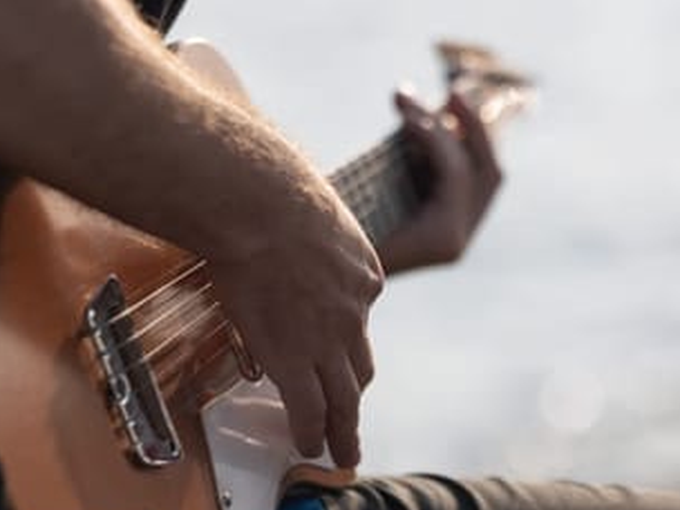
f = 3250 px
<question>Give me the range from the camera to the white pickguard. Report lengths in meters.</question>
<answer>1.68 m</answer>
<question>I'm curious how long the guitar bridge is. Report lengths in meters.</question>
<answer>0.09 m</answer>
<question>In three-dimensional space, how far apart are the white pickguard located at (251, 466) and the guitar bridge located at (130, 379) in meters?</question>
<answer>0.13 m</answer>
